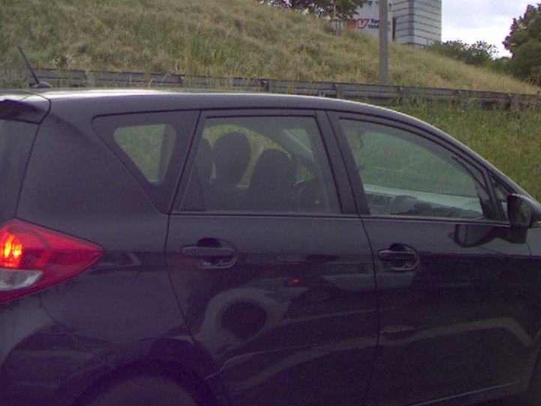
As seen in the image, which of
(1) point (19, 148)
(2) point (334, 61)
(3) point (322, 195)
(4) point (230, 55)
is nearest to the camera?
(1) point (19, 148)

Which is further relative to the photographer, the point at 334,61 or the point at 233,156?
the point at 334,61

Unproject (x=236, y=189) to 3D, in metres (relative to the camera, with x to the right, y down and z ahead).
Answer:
(-0.15, -0.06, 3.18)

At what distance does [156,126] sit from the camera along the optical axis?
269 cm

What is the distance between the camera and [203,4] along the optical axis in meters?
37.1

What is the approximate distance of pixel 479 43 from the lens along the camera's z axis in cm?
7684

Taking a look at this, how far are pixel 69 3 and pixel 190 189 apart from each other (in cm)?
2780

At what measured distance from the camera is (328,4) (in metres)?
50.1

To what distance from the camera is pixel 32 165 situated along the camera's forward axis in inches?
90.3

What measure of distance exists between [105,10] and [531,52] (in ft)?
114

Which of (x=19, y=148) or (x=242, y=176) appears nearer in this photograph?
(x=19, y=148)

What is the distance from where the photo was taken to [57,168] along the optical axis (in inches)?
94.5

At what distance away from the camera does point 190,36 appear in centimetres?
3044

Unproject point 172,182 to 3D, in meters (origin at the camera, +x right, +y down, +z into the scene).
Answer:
(-0.51, -0.10, 3.79)

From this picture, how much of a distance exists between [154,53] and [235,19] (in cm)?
1124

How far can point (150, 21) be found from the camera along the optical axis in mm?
30654

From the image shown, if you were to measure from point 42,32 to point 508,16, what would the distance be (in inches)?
2508

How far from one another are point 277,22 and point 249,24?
266cm

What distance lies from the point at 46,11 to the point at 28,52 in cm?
513

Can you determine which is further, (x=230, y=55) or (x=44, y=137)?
(x=230, y=55)

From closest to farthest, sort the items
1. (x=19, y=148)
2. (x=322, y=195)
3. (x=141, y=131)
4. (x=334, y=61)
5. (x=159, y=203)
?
(x=19, y=148)
(x=141, y=131)
(x=322, y=195)
(x=159, y=203)
(x=334, y=61)

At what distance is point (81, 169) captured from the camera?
2.49 meters

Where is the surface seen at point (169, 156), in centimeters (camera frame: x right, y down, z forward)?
(-51, -22, 367)
